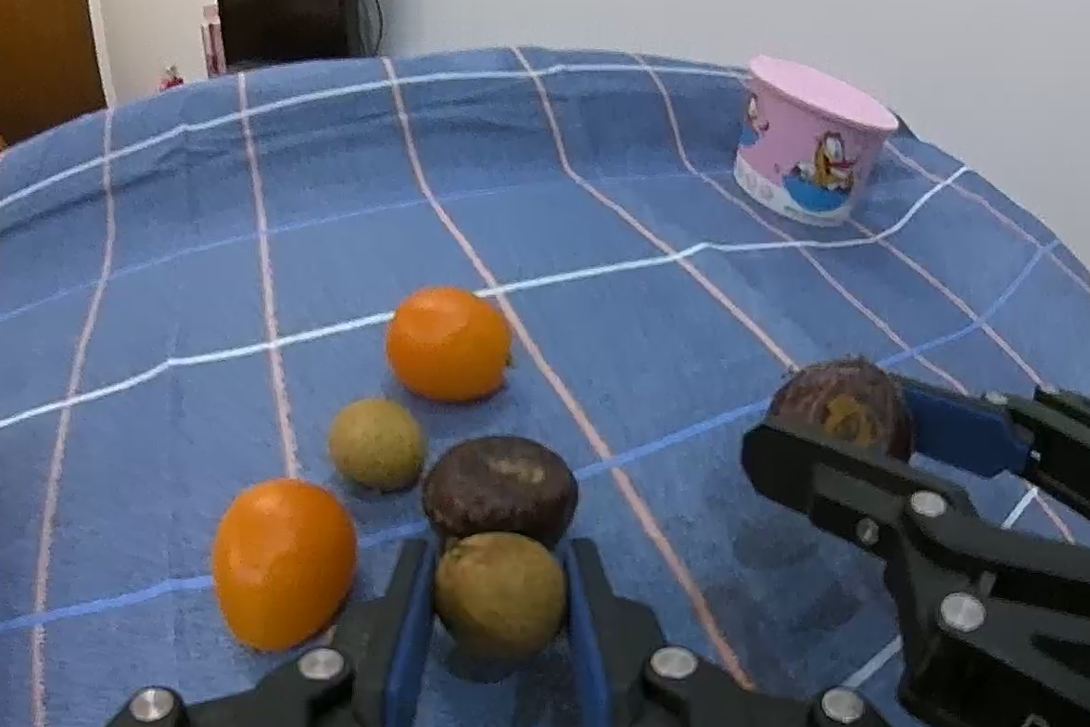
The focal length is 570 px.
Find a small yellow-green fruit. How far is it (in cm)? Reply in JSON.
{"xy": [377, 443], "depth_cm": 14.6}
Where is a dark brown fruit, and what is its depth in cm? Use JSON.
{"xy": [491, 485], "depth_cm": 13.1}
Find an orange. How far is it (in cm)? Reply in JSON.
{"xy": [285, 540], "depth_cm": 11.6}
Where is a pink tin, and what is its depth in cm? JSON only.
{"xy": [816, 133], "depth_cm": 25.7}
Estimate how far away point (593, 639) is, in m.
0.09
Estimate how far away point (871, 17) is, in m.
0.59
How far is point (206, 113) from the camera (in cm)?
26.4
